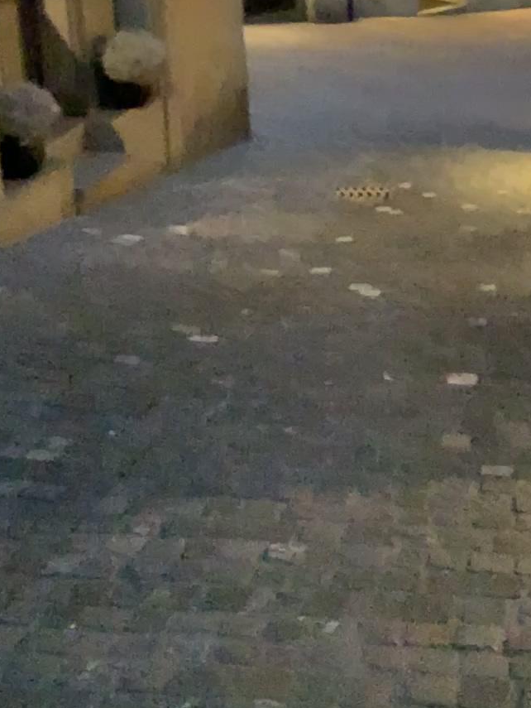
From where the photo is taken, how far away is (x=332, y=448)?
3760 mm

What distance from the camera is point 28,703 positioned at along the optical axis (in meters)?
2.58

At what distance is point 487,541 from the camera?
313 cm

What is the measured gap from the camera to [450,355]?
452 centimetres

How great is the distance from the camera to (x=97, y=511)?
11.2ft

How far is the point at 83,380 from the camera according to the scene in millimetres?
4378
